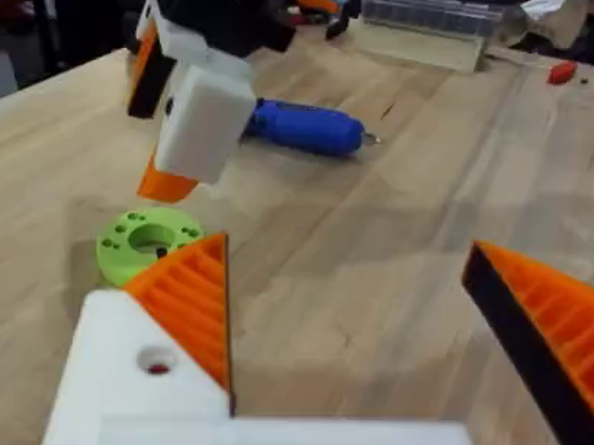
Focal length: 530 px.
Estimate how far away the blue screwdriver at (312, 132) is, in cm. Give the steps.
Physical size ~ 4.7 cm
Endpoints: (309, 152), (316, 107)
Apparent size = sqrt((316 - 309)**2 + (152 - 107)**2) = 46 px
Distance = focal length * physical size / apparent size = 530 * 4.7 / 46 = 54.2 cm
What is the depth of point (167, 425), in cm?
11.6
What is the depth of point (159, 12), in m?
0.26
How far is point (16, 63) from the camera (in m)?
2.84
